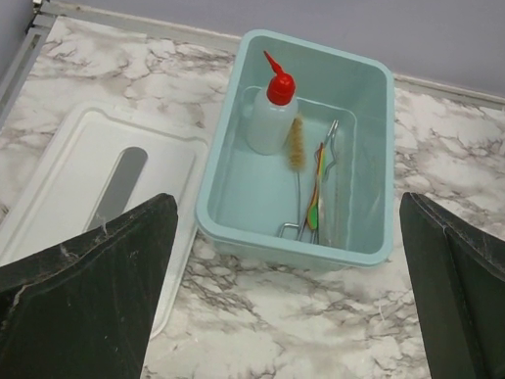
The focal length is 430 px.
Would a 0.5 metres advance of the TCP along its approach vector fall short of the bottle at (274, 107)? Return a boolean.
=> False
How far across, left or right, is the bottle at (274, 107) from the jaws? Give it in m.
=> From here, 0.038 metres to the left.
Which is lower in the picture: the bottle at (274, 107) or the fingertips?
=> In the picture, the fingertips appear lower than the bottle at (274, 107).
